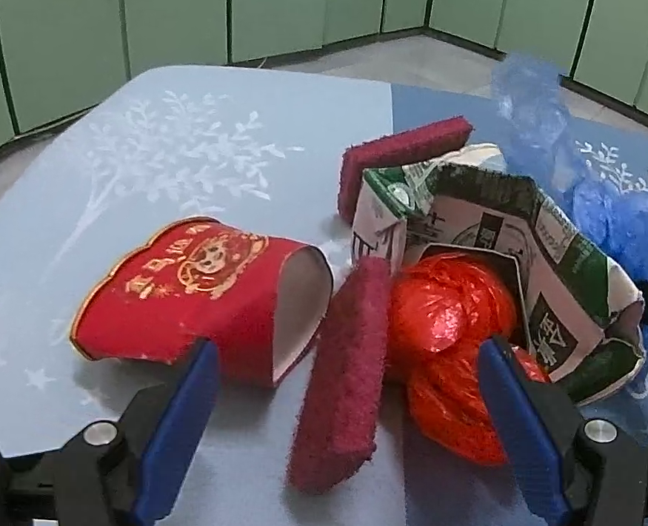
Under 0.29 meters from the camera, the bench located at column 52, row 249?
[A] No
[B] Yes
[B]
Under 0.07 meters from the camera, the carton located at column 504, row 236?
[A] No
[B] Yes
[A]
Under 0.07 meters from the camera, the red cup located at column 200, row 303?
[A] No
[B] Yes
[A]
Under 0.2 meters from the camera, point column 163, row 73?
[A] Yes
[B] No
[B]
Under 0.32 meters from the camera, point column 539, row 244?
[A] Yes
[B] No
[A]
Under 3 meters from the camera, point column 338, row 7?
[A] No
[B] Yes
[B]
